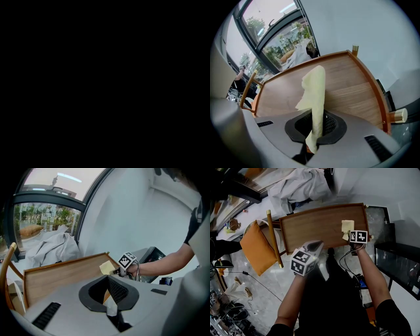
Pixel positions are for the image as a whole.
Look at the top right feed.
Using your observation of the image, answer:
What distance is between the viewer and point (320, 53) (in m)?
0.32

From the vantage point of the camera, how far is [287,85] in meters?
0.19

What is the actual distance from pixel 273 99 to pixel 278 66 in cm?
98.8

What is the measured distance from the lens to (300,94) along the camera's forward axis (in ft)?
0.48

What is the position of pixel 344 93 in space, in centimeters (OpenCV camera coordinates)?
(6.6, 2.3, 10.6)

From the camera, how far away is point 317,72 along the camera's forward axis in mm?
99

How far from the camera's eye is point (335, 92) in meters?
0.12

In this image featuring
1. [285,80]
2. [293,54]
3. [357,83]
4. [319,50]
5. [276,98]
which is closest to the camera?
[357,83]

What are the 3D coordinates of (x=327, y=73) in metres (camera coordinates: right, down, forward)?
(0.034, -0.031, 0.153)

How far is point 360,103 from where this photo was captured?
0.266 feet

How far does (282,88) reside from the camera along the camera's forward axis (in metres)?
0.20

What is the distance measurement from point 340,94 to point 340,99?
0.01 meters

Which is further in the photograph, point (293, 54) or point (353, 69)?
point (293, 54)

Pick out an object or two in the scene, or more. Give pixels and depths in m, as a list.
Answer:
- table [350,87]: 0.108 m
- yellow cloth [315,92]: 0.085 m

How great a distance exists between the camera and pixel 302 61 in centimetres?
37.2

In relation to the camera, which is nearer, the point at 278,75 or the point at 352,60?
the point at 352,60

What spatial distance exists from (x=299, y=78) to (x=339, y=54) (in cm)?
18.9

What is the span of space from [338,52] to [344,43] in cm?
20.0
